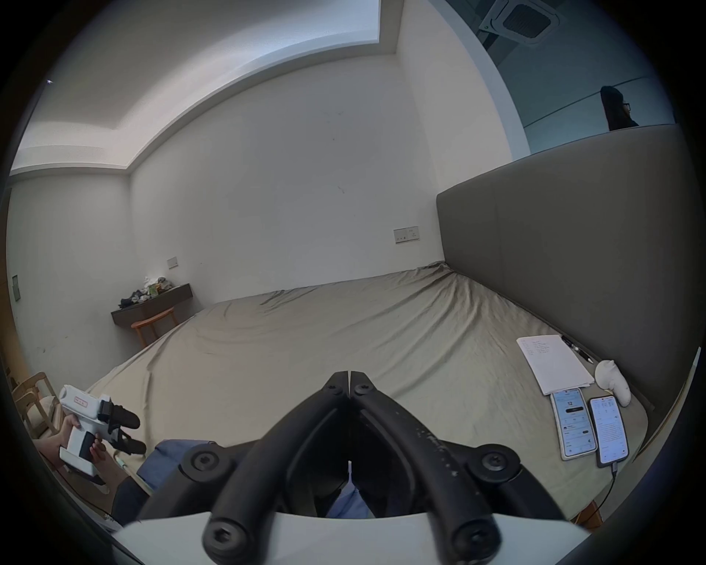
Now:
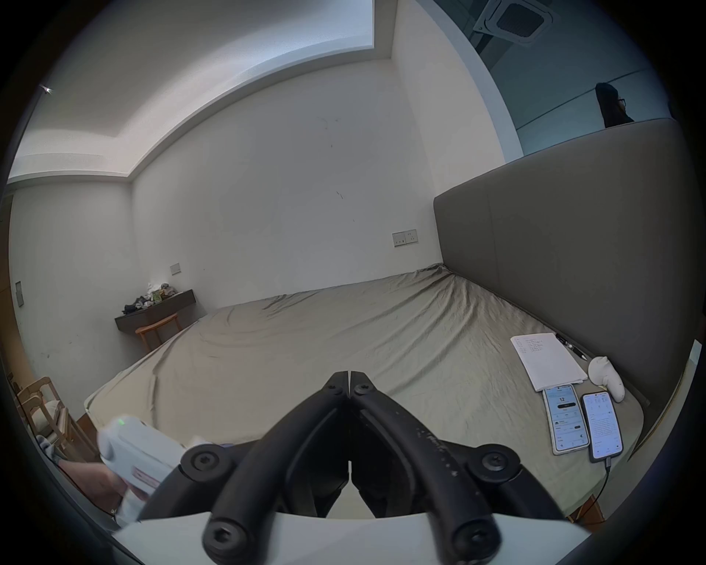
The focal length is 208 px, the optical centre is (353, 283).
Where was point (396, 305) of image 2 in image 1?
[398, 303]
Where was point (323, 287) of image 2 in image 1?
[322, 283]
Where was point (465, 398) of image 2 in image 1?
[472, 402]
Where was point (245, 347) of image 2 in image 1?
[241, 344]
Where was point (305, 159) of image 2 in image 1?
[306, 152]
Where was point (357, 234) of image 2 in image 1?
[358, 230]
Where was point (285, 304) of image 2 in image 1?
[283, 300]
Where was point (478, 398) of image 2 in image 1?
[486, 401]
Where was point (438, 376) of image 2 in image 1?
[443, 378]
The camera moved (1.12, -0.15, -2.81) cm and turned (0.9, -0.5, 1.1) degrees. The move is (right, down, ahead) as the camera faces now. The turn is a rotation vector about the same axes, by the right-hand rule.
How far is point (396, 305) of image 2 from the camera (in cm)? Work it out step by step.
In image 1: (398, 303)
Lens distortion: small
With the camera's turn undone = (398, 303) rotated by (-0.9, 0.5, -1.1) degrees = (400, 305)
Parallax in x = 400 − 396 = 4 px, too small to triangulate
Estimated depth ≈ 93.1 cm
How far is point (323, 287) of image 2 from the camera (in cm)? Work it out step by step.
In image 1: (322, 283)
Lens distortion: small
With the camera's turn undone = (322, 283) rotated by (-0.9, 0.5, -1.1) degrees = (324, 287)
Parallax in x = 324 − 323 = 1 px, too small to triangulate
Estimated depth ≈ 158.2 cm
